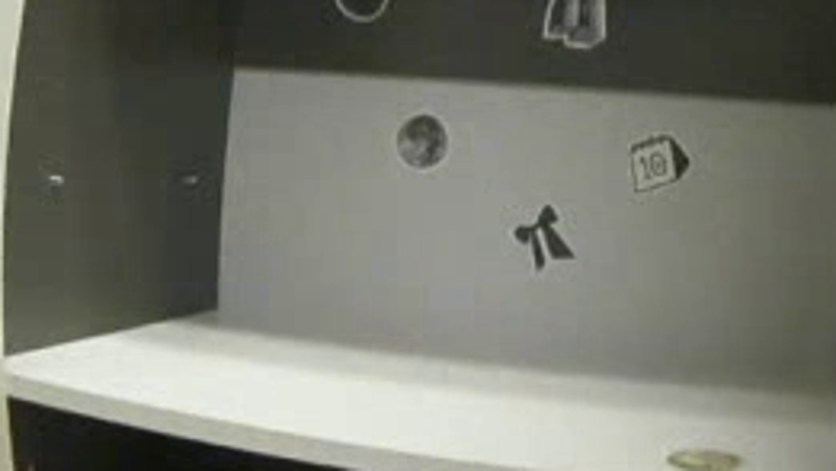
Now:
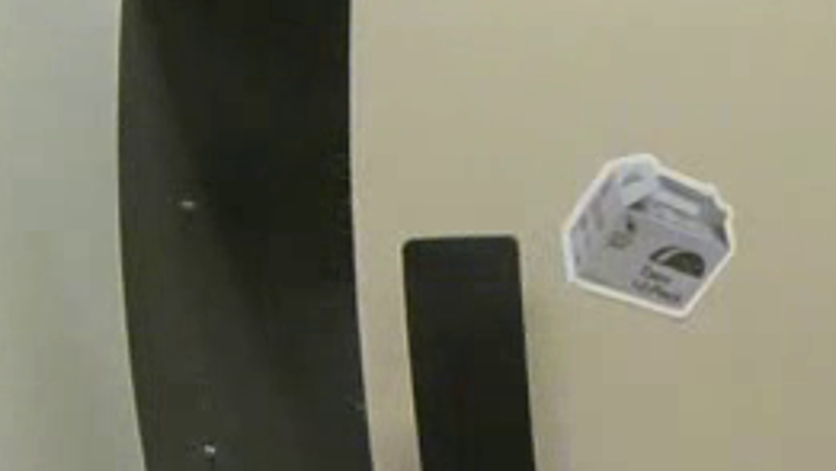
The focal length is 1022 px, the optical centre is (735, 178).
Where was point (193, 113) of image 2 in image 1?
out of view
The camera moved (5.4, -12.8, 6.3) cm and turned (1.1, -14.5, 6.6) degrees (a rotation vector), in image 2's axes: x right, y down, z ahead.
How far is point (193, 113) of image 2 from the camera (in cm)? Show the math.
Match in image 1: out of view, so can't triangulate
Depth ≈ 52.1 cm
